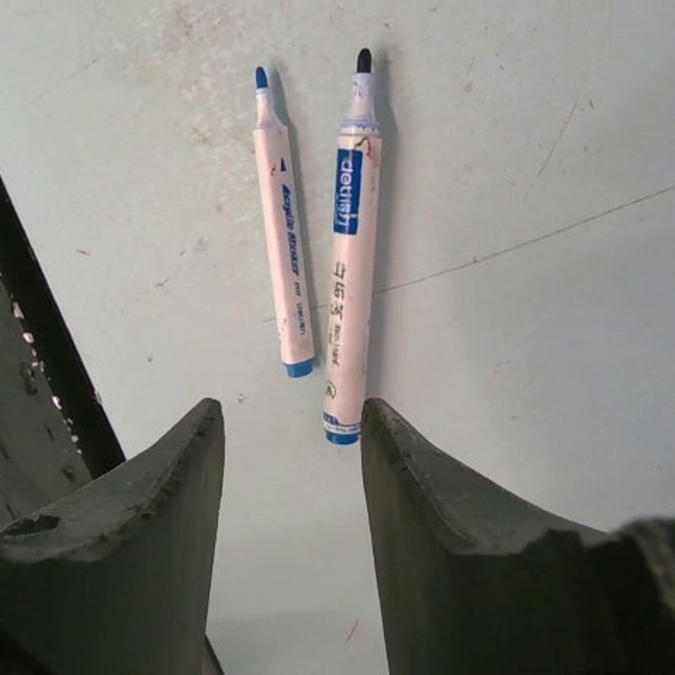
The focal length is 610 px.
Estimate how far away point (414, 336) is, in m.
0.224
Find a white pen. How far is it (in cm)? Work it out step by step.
Location: (356, 182)
Opposite edges: (341, 443), (365, 49)
Size in pixels = √((365 - 341)² + (443 - 49)²) = 395 px
Actual size ≈ 13.7 cm
Distance from the camera = focal length · actual size / size in pixels = 610 · 13.7 / 395 = 21.2 cm
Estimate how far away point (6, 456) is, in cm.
30.8
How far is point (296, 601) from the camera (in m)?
0.279
